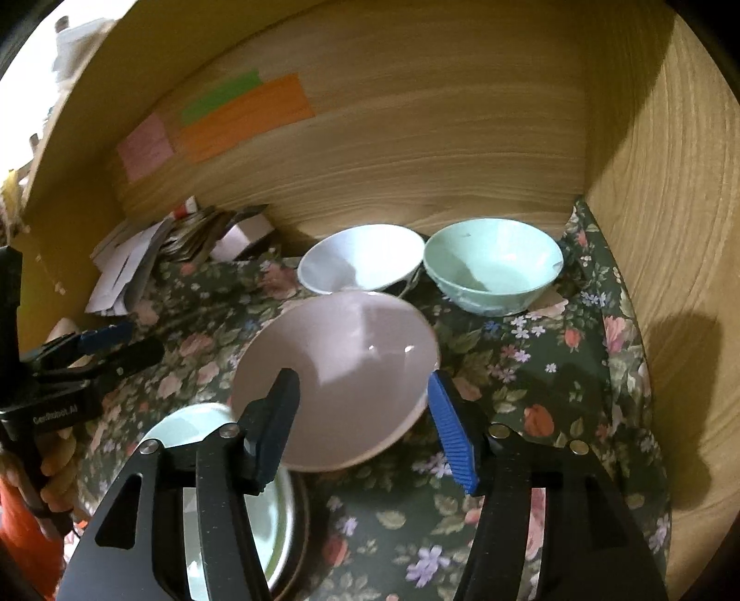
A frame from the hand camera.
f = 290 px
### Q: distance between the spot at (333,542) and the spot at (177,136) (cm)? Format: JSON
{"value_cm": 51.3}

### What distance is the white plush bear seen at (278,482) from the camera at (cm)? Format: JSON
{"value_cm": null}

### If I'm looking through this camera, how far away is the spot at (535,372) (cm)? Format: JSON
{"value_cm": 20.2}

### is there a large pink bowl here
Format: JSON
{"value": true}

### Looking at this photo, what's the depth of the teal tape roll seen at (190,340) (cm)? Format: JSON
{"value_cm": null}

